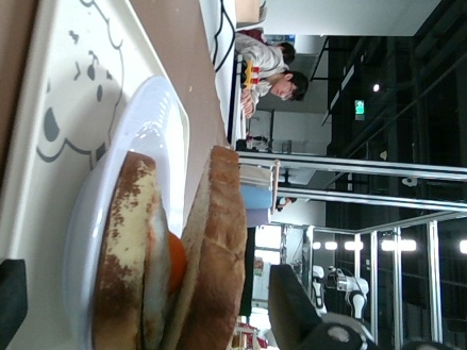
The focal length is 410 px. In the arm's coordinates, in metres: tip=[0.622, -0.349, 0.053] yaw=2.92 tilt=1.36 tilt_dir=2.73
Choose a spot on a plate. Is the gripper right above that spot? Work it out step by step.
Plate: pixel (150, 126)
Spot straight below the gripper: (86, 276)
Error right in the image ≈ 0.130 m
Error up in the image ≈ 0.029 m
Image right, in the arm's axes = (cos(yaw), sin(yaw)) = (cos(2.92), sin(2.92)) = (-0.976, 0.220)
Image up, in the arm's axes = (-sin(yaw), cos(yaw)) = (-0.220, -0.976)
Move = error right * image right + error up * image up = 0.130 * (-0.976, 0.220) + 0.029 * (-0.220, -0.976) = (-0.133, 0.000) m
Goal = tip + move = (0.622, -0.349) + (-0.133, 0.000) = (0.489, -0.349) m
Distance to move = sqrt((-0.133)^2 + 0.000^2) = 0.133 m
Lined up (within 0.02 m)? 0.133 >= 0.02, so no
